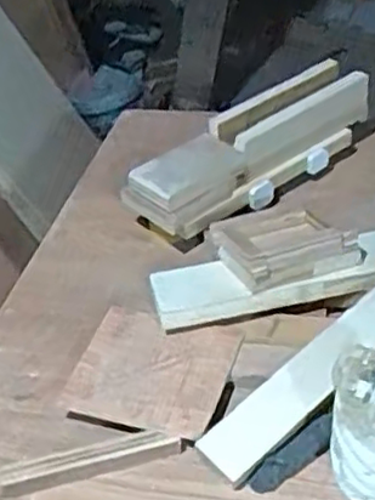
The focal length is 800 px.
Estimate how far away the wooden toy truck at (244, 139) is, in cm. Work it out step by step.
Edges: (141, 217), (368, 75)
Real span ~ 29.4 cm
Span in pixels = sqrt((368 - 141)**2 + (217 - 75)**2) = 268 px
Distance from the camera = focal length * real span / span in pixels = 800 * 29.4 / 268 = 87.8 cm
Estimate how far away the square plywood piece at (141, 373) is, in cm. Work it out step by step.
Edges: (80, 358), (224, 389)
Real span ~ 12.3 cm
Span in pixels = sqrt((224 - 80)**2 + (389 - 358)**2) = 147 px
Distance from the camera = focal length * real span / span in pixels = 800 * 12.3 / 147 = 66.9 cm
